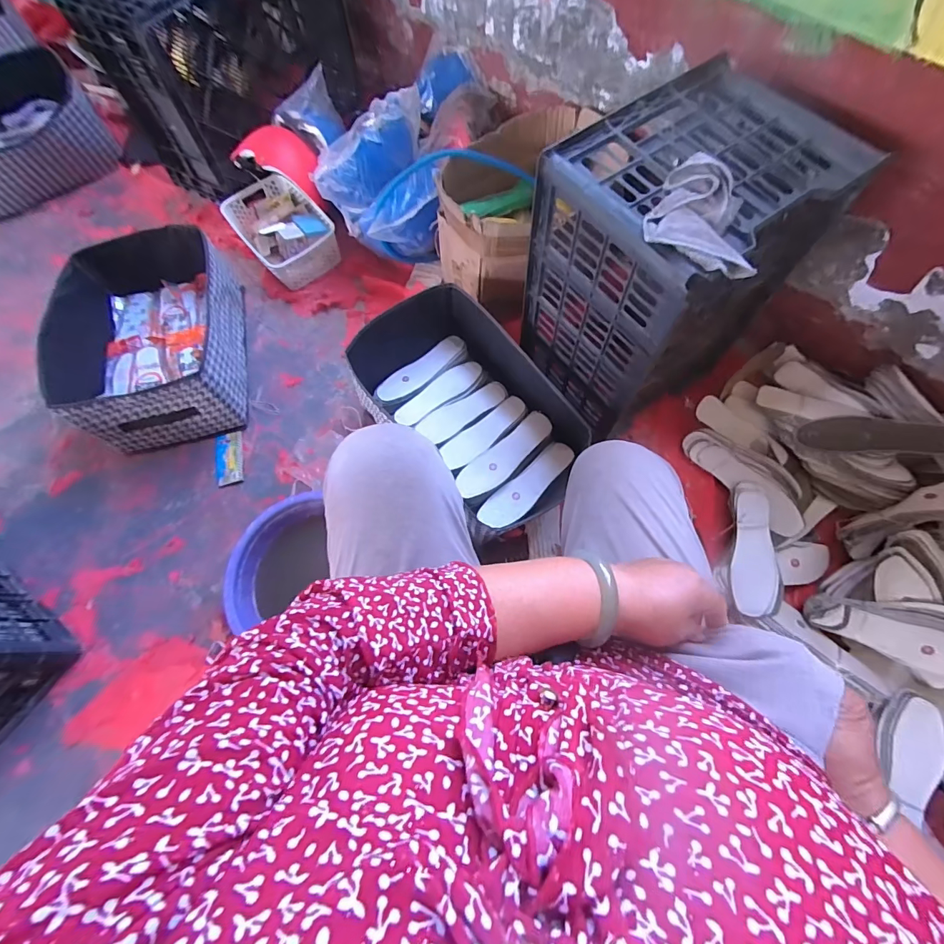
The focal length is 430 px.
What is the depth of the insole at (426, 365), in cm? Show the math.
Endpoints: (378, 399), (464, 342)
Actual size: about 22.4 cm
Size in pixels = sqrt((464 - 378)^2 + (399 - 342)^2) = 103 px
Distance = focal length * actual size / size in pixels = 430 * 22.4 / 103 = 93.5 cm
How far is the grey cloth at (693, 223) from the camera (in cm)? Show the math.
Endpoints: (704, 152), (704, 270)
Actual size: about 13.4 cm
Size in pixels = 270 - 152 = 118 px
Distance = focal length * actual size / size in pixels = 430 * 13.4 / 118 = 48.8 cm
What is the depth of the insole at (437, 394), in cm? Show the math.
Endpoints: (394, 419), (481, 366)
Actual size: about 21.8 cm
Size in pixels = sqrt((481 - 394)^2 + (419 - 366)^2) = 102 px
Distance = focal length * actual size / size in pixels = 430 * 21.8 / 102 = 91.9 cm
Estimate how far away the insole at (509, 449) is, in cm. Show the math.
Endpoints: (461, 494), (549, 421)
Actual size: about 22.1 cm
Size in pixels = sqrt((549 - 461)^2 + (494 - 421)^2) = 114 px
Distance = focal length * actual size / size in pixels = 430 * 22.1 / 114 = 83.4 cm
